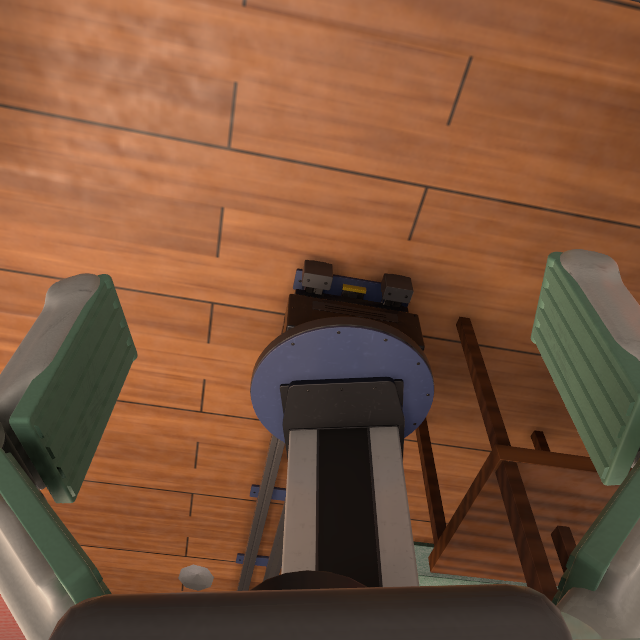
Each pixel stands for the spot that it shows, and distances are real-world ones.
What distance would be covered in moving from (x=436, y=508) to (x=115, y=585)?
1590 millimetres

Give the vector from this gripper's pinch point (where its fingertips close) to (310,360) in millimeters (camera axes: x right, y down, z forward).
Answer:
(-23, 94, 1164)

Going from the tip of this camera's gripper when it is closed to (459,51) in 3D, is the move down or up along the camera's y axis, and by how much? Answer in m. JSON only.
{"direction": "up", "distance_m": 0.516}

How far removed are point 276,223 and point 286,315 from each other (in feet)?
0.710

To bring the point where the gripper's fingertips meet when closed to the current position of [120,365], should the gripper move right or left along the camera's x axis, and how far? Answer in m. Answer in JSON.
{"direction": "left", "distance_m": 0.048}

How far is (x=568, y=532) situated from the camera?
3.351 ft

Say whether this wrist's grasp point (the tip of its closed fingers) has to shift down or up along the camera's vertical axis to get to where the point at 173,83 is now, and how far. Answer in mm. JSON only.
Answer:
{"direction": "up", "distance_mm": 469}

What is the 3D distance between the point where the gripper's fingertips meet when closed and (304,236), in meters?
1.257

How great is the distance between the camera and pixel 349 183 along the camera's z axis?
4.243ft

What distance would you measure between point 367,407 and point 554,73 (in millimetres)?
809

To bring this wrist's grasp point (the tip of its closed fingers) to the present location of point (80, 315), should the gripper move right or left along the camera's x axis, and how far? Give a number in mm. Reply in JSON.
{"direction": "left", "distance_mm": 51}

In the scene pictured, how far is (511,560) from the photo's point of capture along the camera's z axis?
136.9 cm

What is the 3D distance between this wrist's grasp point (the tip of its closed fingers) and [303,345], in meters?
1.138

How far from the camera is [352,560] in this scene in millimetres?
1145

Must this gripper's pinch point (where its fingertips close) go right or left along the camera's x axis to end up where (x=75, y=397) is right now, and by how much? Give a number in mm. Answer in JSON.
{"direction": "left", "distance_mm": 49}

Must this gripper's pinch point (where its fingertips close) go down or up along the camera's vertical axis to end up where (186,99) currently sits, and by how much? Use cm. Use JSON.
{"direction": "up", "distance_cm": 44.5}

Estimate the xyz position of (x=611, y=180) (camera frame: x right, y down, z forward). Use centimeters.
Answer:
(64.6, -30.9, 128.7)

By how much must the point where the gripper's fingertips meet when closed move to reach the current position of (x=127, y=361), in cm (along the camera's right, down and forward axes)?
(-4.8, 1.4, 0.1)

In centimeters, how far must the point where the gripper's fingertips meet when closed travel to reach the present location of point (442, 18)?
112.7

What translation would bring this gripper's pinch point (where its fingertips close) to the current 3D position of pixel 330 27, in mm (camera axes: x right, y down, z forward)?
(18, -549, 961)
